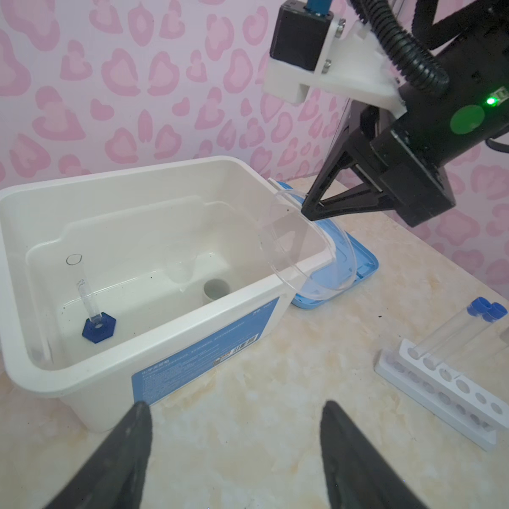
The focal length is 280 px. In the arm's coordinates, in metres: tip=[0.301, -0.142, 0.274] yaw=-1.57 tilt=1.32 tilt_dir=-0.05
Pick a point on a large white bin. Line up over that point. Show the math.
Large white bin: pixel (112, 218)
Where the gripper would land: below the image
Gap right in the image: about -0.134 m
Gap up in the image: about 0.283 m
Image right, in the arm's axes = (cos(yaw), sin(yaw)) = (cos(-1.57), sin(-1.57)) = (0.001, -1.000)
Image up, in the arm's axes = (-sin(yaw), cos(yaw)) = (1.000, 0.001)
Move = gap right * image right + gap up * image up = -0.134 * (0.001, -1.000) + 0.283 * (1.000, 0.001) = (0.283, 0.134) m
New position = tip + move = (0.301, -0.142) + (0.283, 0.134) = (0.584, -0.008) m
Length of the move = sqrt(0.283^2 + 0.134^2) = 0.313 m
Lined up to begin with (within 0.02 m)? 0.313 >= 0.02, so no
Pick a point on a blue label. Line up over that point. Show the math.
Blue label: pixel (163, 377)
Where the gripper would land: below the image
Gap right in the image: about -0.037 m
Gap up in the image: about 0.106 m
Image right, in the arm's axes = (cos(yaw), sin(yaw)) = (cos(-1.57), sin(-1.57)) = (0.001, -1.000)
Image up, in the arm's axes = (-sin(yaw), cos(yaw)) = (1.000, 0.001)
Move = gap right * image right + gap up * image up = -0.037 * (0.001, -1.000) + 0.106 * (1.000, 0.001) = (0.106, 0.037) m
New position = tip + move = (0.301, -0.142) + (0.106, 0.037) = (0.407, -0.105) m
Length of the move = sqrt(0.106^2 + 0.037^2) = 0.112 m
Lined up to begin with (within 0.02 m)? 0.112 >= 0.02, so no
